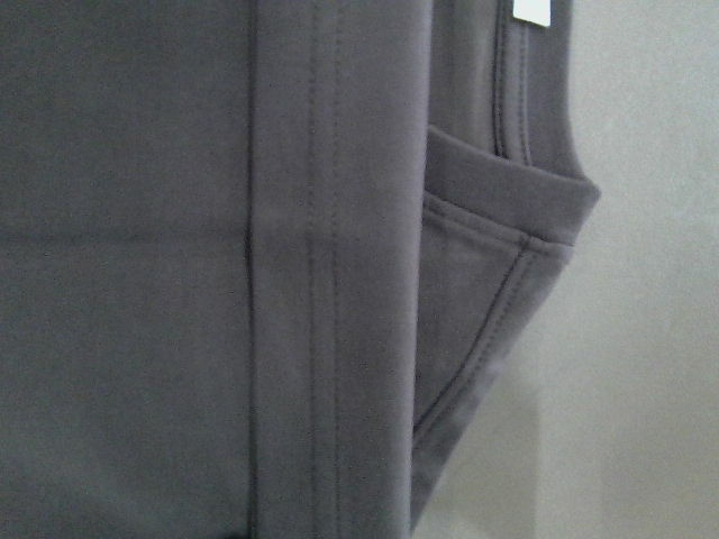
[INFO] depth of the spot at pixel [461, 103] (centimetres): 14.1
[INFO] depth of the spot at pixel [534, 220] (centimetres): 14.5
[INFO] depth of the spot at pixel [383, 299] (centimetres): 12.6
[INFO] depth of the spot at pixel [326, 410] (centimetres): 13.1
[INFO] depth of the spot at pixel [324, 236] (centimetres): 12.9
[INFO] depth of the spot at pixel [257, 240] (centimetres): 13.2
